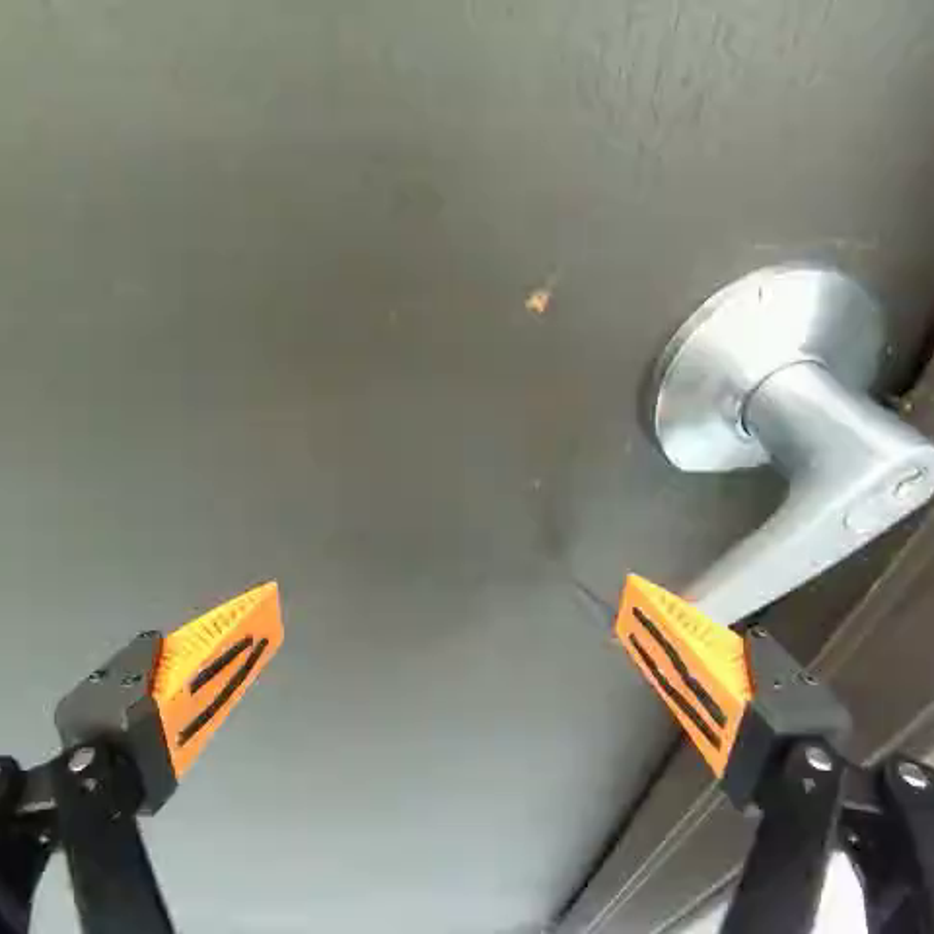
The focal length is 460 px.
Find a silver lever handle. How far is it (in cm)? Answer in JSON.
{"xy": [767, 374], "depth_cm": 15.8}
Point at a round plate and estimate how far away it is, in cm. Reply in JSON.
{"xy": [779, 316], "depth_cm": 15.3}
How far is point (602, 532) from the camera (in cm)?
21.6
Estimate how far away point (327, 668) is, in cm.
26.1
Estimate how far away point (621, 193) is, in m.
0.136
